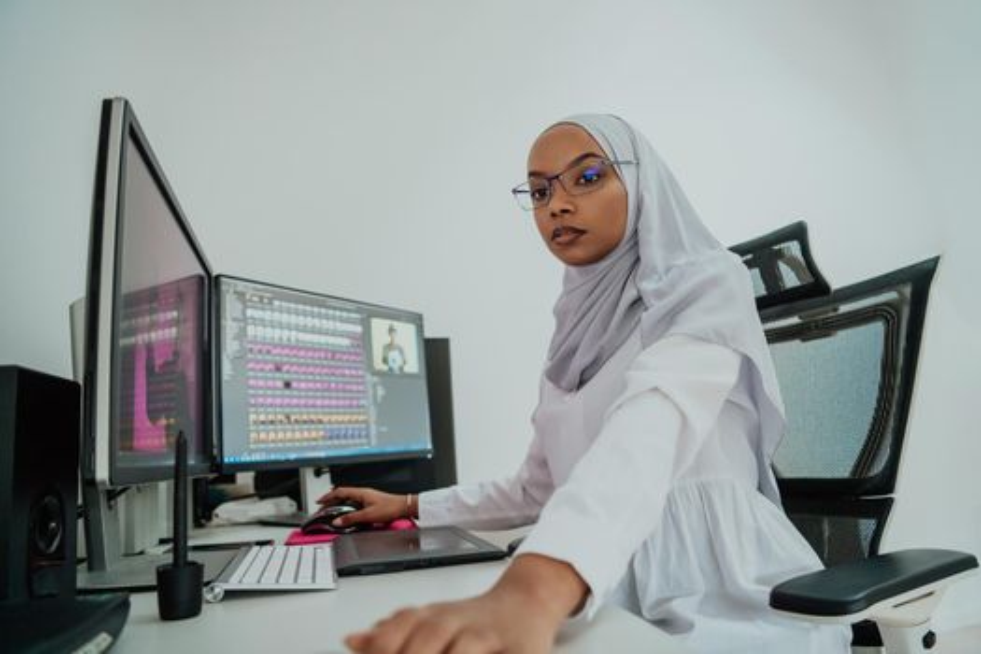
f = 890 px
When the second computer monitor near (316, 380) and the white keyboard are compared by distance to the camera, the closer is the white keyboard.
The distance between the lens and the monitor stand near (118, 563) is 117 centimetres.
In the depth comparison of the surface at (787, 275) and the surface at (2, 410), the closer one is the surface at (2, 410).
